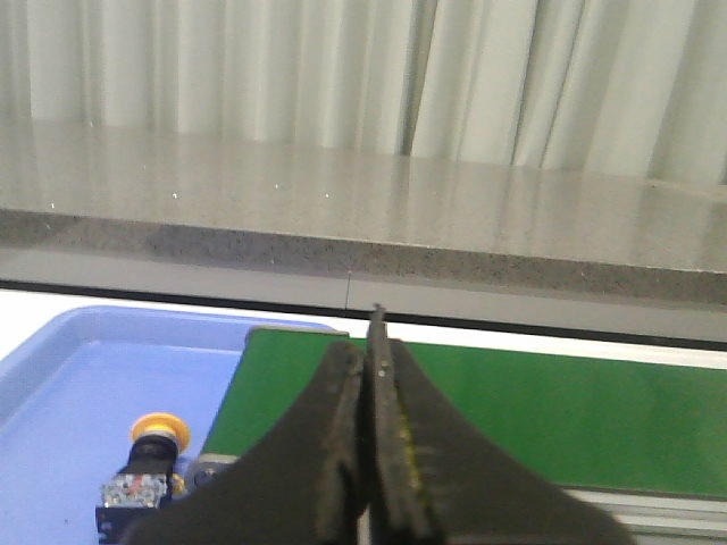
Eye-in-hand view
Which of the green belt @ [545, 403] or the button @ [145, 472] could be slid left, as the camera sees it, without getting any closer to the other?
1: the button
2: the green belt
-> 1
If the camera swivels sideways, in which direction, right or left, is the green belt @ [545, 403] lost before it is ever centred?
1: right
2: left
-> 2
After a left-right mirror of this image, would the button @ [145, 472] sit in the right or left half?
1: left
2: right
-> 2
